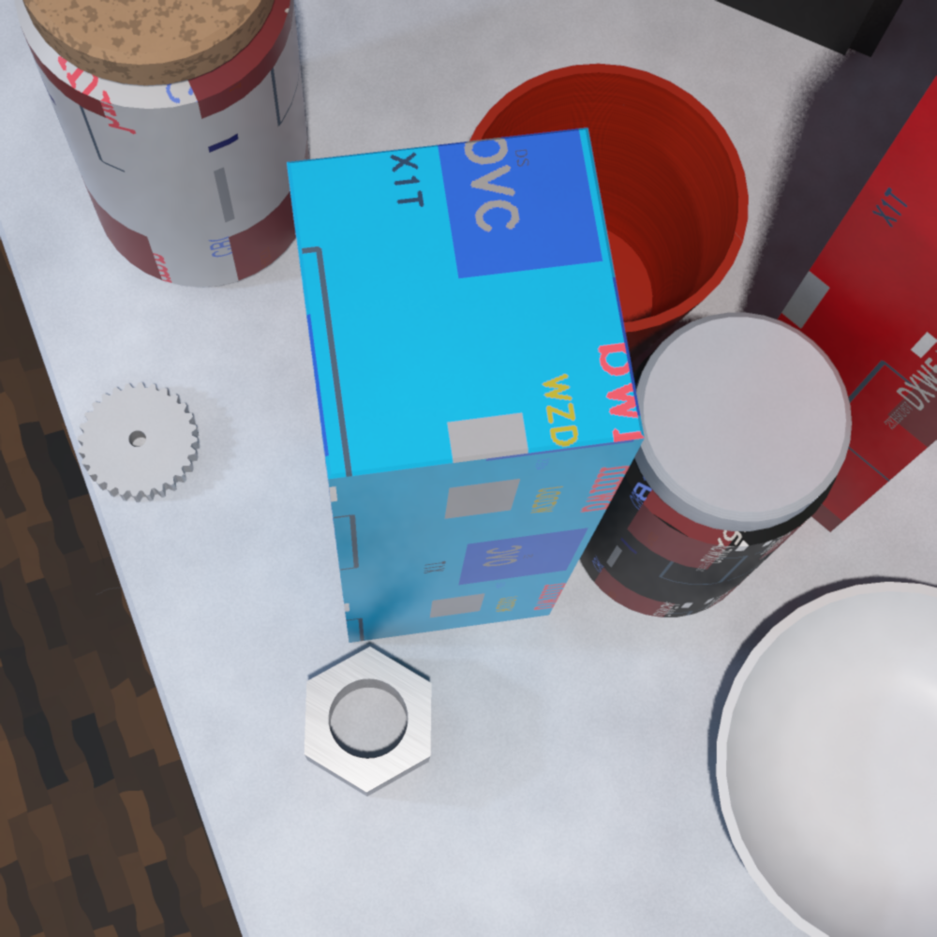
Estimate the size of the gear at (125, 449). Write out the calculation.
Actual span ≈ 3.8 cm
Edges: (87, 472), (188, 413)
Span in pixels = √((188 − 87)² + (472 − 413)²) = 117 px
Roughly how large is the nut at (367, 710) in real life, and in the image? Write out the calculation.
Actual span ≈ 4.5 cm
Edges: (367, 647), (367, 795)
Span in pixels = 795 − 647 = 148 px
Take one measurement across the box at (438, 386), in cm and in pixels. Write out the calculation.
Actual span ≈ 6.5 cm
Edges: (318, 402), (630, 361)
Span in pixels = √((630 − 318)² + (402 − 361)²) = 315 px
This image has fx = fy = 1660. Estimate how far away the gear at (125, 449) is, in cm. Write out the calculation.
Distance from the camera = focal length × actual span / span in pixels = 1660 × 3.8 / 117 = 53.9 cm
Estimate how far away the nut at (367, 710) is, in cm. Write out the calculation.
Distance from the camera = focal length × actual span / span in pixels = 1660 × 4.5 / 148 = 50.5 cm
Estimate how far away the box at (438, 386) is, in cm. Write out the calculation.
Distance from the camera = focal length × actual span / span in pixels = 1660 × 6.5 / 315 = 34.3 cm
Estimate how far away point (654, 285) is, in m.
0.566
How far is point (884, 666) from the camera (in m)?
0.536
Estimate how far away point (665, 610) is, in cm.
52.5
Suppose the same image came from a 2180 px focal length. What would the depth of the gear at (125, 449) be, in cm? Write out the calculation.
Distance from the camera = focal length × actual span / span in pixels = 2180 × 3.8 / 117 = 70.8 cm
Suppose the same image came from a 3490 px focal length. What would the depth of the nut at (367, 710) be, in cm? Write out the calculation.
Distance from the camera = focal length × actual span / span in pixels = 3490 × 4.5 / 148 = 106.1 cm
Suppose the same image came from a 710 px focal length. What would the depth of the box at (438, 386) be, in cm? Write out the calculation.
Distance from the camera = focal length × actual span / span in pixels = 710 × 6.5 / 315 = 14.7 cm
